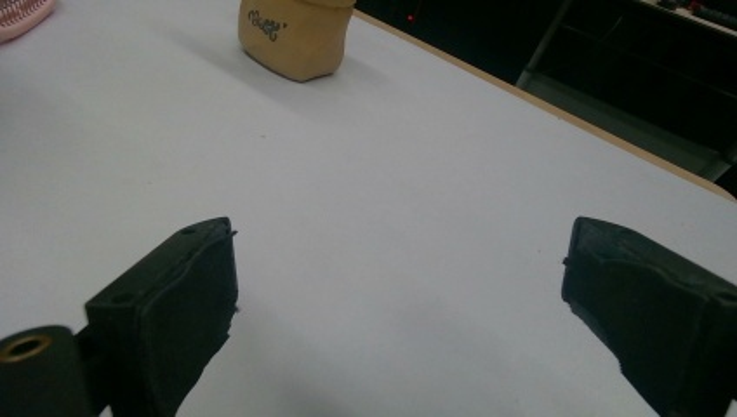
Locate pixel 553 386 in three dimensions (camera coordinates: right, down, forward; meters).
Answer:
(0.077, 0.074, 0.155)

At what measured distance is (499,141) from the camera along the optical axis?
31.1cm

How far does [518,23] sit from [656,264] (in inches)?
67.37

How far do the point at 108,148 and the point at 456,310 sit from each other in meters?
0.186

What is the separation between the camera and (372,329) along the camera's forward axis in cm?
15.2

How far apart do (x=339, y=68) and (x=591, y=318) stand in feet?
0.983

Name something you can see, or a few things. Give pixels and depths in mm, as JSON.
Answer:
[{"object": "tan fabric cup", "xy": [298, 32], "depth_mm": 266}]

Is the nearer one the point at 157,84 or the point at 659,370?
the point at 659,370

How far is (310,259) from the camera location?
0.556ft

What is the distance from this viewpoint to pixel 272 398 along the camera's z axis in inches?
4.86

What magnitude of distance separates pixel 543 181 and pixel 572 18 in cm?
149.4

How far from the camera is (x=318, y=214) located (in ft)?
0.630

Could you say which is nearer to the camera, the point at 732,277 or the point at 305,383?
the point at 305,383

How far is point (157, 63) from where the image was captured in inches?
10.18

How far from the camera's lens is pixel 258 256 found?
0.163 metres

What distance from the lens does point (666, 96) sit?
4.562 feet

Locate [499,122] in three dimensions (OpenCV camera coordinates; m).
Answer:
(0.119, -0.078, 0.341)
